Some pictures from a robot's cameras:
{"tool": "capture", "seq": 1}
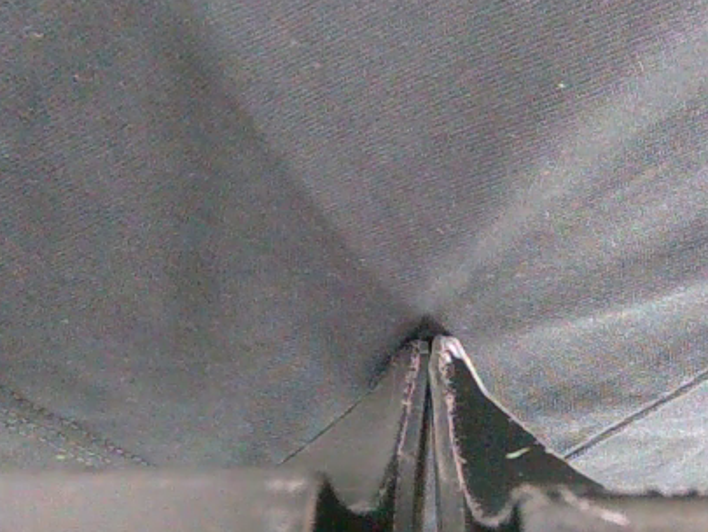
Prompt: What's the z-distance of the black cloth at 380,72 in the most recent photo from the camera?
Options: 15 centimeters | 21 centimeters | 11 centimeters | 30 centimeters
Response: 11 centimeters

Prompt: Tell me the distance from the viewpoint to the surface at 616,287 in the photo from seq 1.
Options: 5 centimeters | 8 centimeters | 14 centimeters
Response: 14 centimeters

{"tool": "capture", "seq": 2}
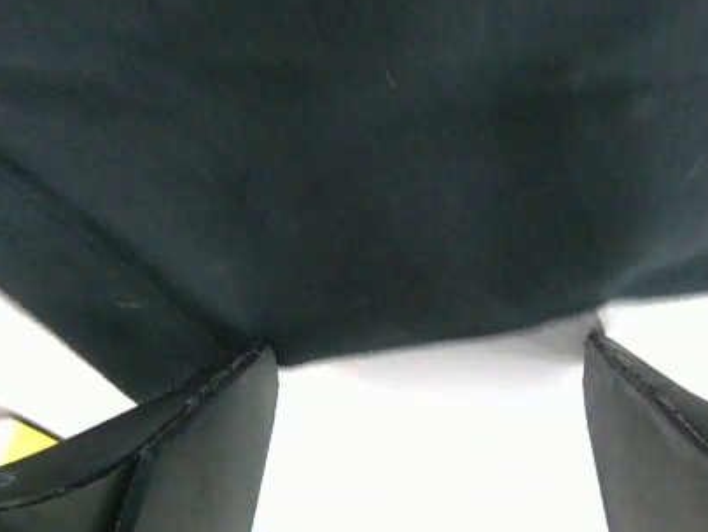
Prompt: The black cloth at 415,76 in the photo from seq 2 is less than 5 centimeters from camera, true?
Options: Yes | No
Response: No

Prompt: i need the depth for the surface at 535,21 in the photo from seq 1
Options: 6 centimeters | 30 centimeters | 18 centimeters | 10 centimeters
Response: 10 centimeters

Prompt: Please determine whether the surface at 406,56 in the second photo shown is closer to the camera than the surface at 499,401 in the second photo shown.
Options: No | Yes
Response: Yes

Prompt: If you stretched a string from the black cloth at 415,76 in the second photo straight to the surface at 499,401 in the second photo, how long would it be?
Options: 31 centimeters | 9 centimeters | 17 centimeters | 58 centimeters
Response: 9 centimeters

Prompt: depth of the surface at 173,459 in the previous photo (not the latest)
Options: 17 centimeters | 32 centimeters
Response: 17 centimeters

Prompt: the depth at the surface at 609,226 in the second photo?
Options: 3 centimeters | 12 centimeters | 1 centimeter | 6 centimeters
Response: 12 centimeters

